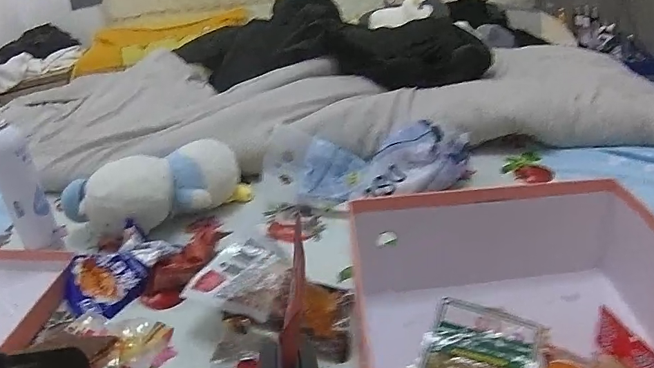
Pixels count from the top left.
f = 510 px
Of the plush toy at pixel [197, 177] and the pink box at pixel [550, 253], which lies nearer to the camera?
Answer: The pink box is the nearer one.
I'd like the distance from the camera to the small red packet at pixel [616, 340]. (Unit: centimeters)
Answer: The camera is 37.5 centimeters from the small red packet at pixel [616, 340].
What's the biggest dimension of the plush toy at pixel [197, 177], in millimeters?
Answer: 264 millimeters.
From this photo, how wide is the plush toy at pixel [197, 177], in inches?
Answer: Something like 3.9 inches.
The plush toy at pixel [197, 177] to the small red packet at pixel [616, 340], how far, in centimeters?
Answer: Estimated: 55.6 centimeters.
